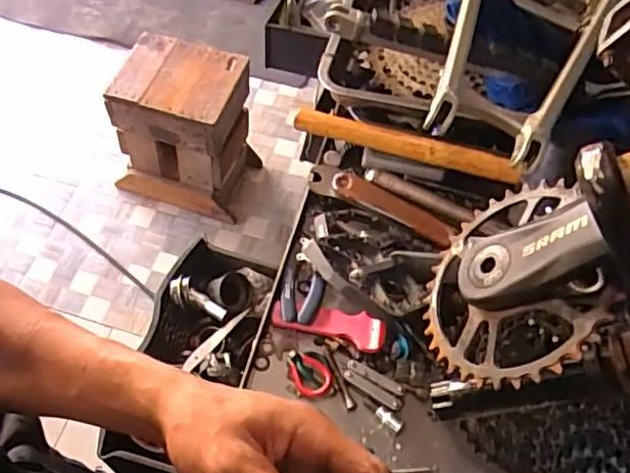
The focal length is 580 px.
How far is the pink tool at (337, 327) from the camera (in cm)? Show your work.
Edges: (274, 305), (386, 338)
Real size across the view ≈ 12.5 cm
Size in pixels = √((386 - 274)² + (338 - 305)²) = 117 px
Distance = focal length · real size / size in pixels = 580 · 12.5 / 117 = 62.0 cm
